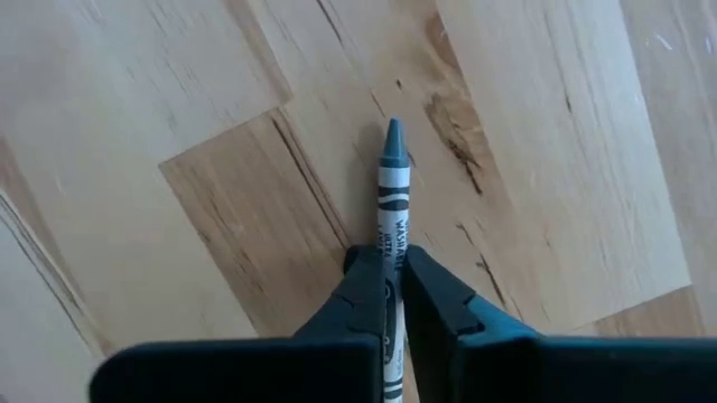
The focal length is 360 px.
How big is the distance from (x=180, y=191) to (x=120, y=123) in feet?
0.079

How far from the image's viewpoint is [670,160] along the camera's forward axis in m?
0.104

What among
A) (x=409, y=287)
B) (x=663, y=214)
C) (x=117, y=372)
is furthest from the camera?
(x=663, y=214)

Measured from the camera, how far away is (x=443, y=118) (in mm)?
100

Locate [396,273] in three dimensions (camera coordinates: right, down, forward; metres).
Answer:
(0.007, 0.017, 0.087)

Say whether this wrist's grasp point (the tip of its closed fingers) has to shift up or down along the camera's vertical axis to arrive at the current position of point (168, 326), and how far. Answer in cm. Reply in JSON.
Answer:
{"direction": "down", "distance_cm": 2.1}

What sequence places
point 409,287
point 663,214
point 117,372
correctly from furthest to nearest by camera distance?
point 663,214 → point 409,287 → point 117,372

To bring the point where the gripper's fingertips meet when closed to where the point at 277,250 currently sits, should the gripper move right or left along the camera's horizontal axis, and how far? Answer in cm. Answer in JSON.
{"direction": "left", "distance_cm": 3.7}

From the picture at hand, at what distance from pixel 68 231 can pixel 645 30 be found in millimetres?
171

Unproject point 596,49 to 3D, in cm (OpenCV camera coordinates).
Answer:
(6.2, -4.1, 9.7)

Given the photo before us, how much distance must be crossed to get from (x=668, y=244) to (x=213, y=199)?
5.44 inches

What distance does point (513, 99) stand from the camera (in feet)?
0.326

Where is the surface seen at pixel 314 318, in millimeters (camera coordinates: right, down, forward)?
(-9, 21, 64)

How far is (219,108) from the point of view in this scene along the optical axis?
0.099m

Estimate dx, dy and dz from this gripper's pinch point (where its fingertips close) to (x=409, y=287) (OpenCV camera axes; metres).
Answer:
(0.000, 0.002, -0.022)

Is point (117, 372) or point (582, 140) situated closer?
point (117, 372)

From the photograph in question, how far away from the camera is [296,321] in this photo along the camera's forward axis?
0.115 metres

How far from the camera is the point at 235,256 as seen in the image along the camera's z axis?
109mm

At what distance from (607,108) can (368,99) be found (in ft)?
0.219

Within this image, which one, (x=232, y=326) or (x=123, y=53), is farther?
(x=232, y=326)

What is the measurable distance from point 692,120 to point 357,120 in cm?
9.4

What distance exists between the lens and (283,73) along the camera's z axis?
0.097 m

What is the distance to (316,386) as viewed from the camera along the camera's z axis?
35 mm

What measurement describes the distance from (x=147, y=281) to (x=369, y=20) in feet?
0.329

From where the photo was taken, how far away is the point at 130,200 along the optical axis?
0.343 ft

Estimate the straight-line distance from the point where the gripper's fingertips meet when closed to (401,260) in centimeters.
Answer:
1.1

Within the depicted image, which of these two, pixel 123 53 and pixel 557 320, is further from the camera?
pixel 557 320
